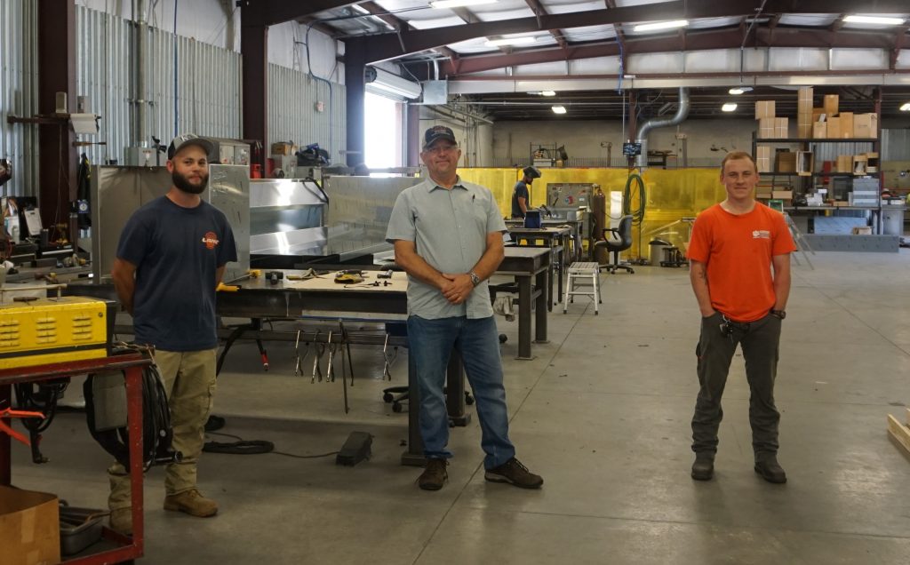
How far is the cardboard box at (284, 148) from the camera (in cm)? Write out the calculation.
Opposite edges: (270, 148), (296, 148)
Actual size ≈ 34.8 cm
Apparent size = 296 - 270 = 26 px
Focal length ≈ 930 px
Distance = focal length × actual size / apparent size = 930 × 34.8 / 26 = 1244.8 cm
